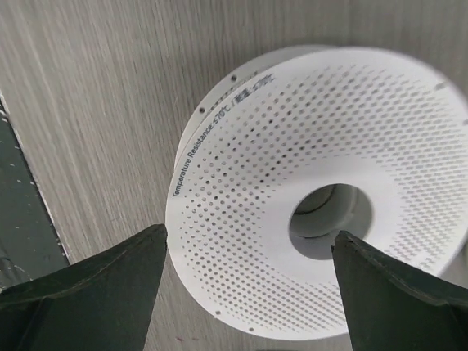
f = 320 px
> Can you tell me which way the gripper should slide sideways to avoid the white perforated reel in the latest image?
left
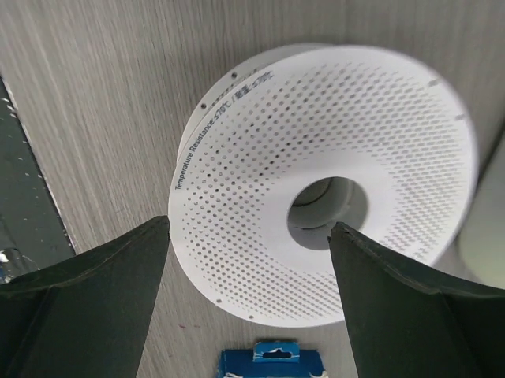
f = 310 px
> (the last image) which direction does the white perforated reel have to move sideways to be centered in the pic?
left
